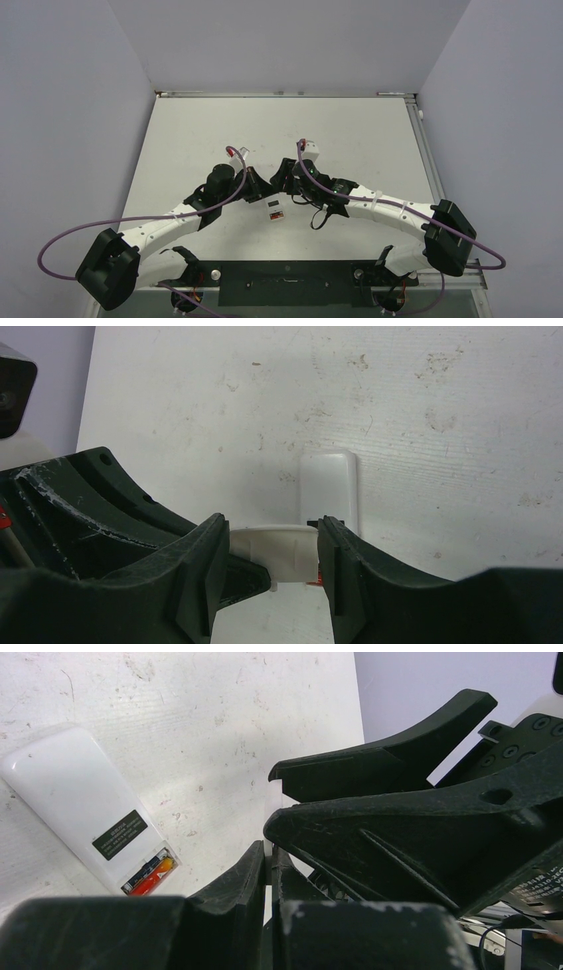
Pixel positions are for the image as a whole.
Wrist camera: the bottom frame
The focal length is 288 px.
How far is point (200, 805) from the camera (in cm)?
28.1
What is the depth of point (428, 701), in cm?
61.4
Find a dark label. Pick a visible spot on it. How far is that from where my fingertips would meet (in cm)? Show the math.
Where the fingertips would meet: at (269, 846), depth ≈ 14.9 cm
Dark label: at (119, 834), depth ≈ 20.1 cm
Ahead = object depth − fingertip depth = 20.1 − 14.9 = 5.2 cm
Right of the fingertips ≈ -10.8 cm
Down from the fingertips ≈ -0.3 cm
Total distance = √(ahead² + right² + down²) = √(5.2² + (-10.8)² + (-0.3)²) = 12.0 cm
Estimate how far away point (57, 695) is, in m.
0.185
